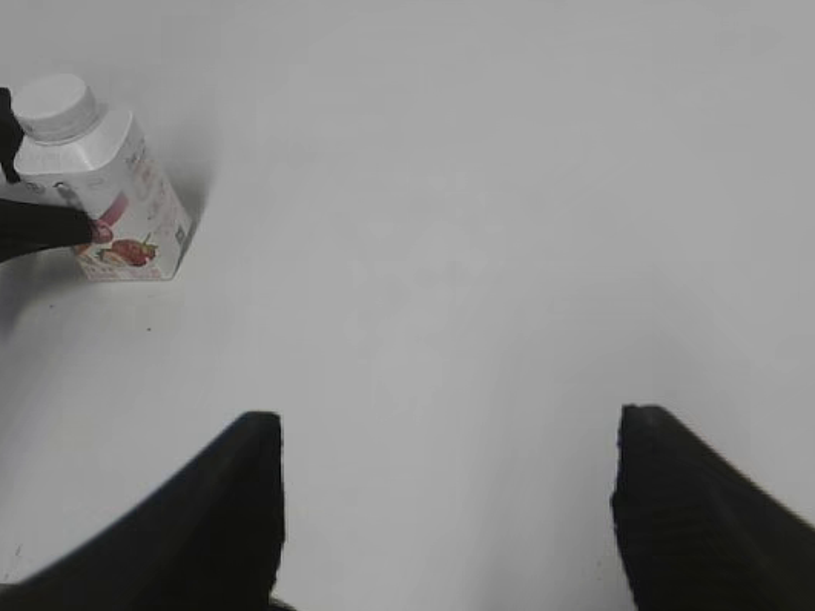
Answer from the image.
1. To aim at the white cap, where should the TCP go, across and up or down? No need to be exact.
Jog 19 cm left and 1 cm up.
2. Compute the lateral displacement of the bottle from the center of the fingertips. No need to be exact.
18 cm left or so.
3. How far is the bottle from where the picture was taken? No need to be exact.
The camera is 39 cm from the bottle.
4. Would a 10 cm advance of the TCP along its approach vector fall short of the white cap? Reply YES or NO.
YES
